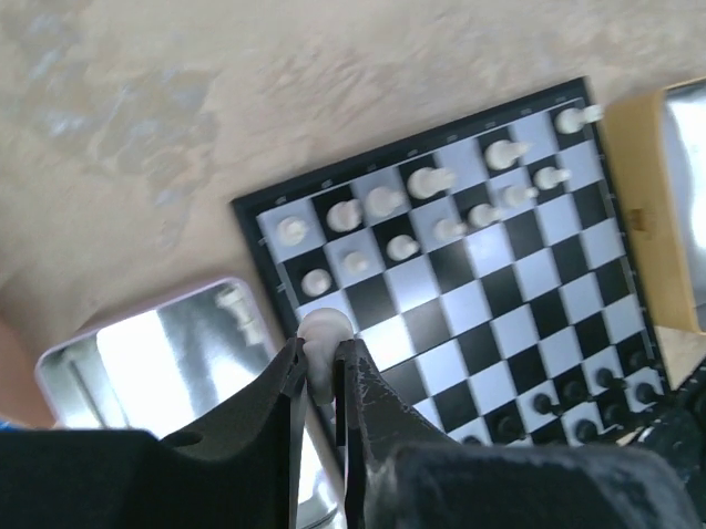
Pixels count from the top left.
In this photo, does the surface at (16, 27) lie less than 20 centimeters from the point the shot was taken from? No.
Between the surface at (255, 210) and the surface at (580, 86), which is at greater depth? surface at (580, 86)
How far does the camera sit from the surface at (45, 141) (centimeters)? 28.1
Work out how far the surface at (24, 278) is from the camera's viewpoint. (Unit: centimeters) 28.1
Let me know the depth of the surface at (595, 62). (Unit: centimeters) 38.0
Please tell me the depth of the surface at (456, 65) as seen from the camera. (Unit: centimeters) 34.8
